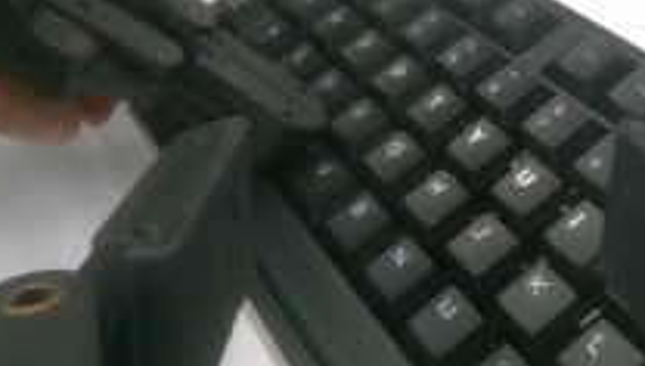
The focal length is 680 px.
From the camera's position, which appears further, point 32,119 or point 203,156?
point 32,119

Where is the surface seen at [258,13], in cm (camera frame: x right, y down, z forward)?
(-2.4, -6.3, 24.9)

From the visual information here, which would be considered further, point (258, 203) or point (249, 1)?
point (249, 1)

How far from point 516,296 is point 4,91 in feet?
0.482

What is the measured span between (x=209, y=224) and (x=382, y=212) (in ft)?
0.334

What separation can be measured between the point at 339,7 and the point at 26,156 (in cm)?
13.9

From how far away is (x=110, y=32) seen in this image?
17.6cm

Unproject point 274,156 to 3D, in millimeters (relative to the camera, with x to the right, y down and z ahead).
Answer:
(-14, -8, 201)

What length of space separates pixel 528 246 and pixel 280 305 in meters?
0.065

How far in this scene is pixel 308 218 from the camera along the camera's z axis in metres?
0.194

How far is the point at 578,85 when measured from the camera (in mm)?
180

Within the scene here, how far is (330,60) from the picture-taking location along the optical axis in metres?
0.225

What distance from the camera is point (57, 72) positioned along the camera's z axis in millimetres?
168

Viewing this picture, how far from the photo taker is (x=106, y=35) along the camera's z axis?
0.176 m

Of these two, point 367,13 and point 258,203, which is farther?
point 367,13

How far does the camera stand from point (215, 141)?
3.75 inches

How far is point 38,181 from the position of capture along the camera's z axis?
10.36 inches

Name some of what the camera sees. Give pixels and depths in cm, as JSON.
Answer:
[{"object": "keyboard", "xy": [454, 153], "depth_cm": 18.1}]
